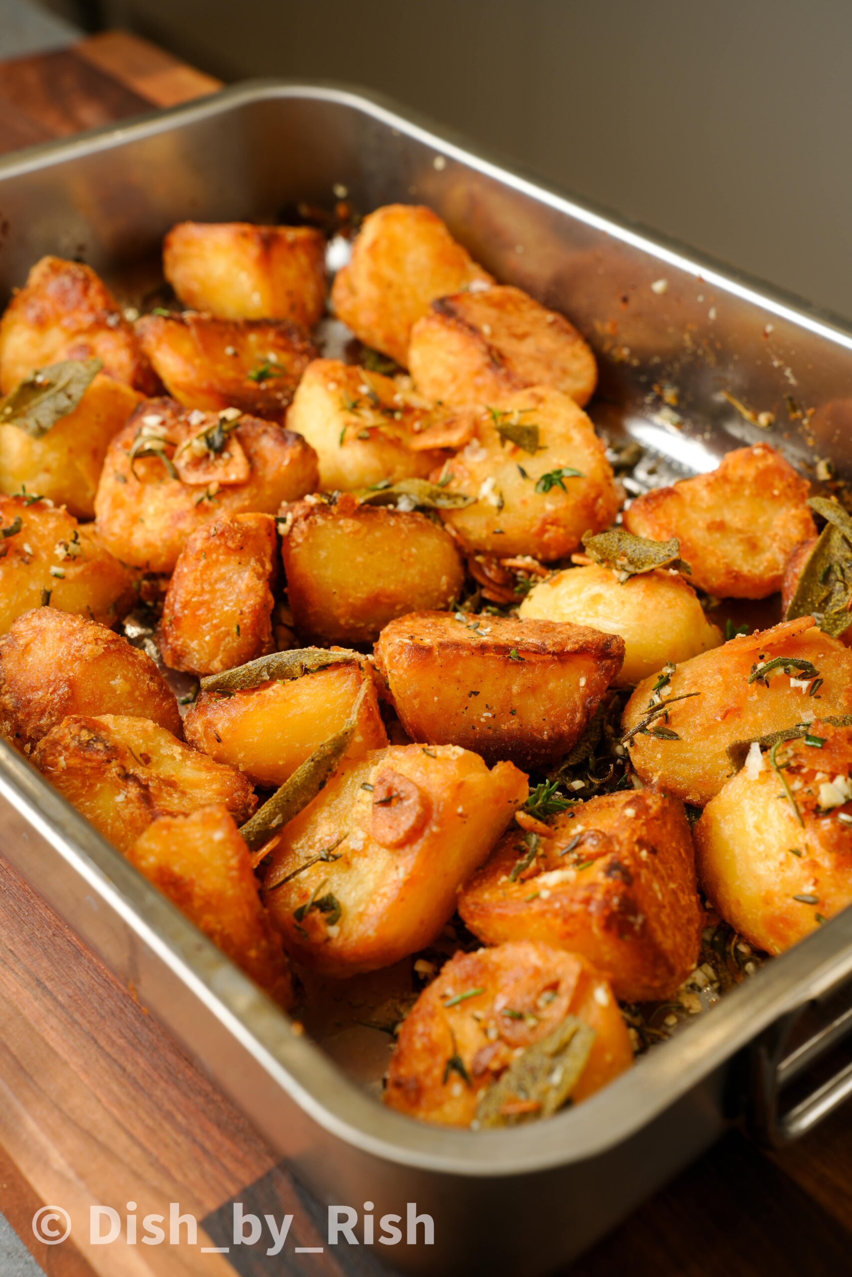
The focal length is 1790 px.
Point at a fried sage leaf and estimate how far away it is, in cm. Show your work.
Pixel: (539, 1077)
Edges: (480, 1127), (592, 1028)
Size in the image = √((592 - 480)² + (1127 - 1028)²) = 149 px
True size ≈ 3.0 cm
Depth = focal length · true size / size in the image = 1790 · 3.0 / 149 = 36.0 cm
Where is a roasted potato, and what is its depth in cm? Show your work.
Pixel: (386, 854)
Edges: (286, 944), (508, 762)
Size in the image = √((508 - 286)² + (944 - 762)²) = 287 px
True size ≈ 6.7 cm
Depth = focal length · true size / size in the image = 1790 · 6.7 / 287 = 41.8 cm
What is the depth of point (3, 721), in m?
0.461
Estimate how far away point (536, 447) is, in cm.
53.9
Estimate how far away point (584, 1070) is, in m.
0.365
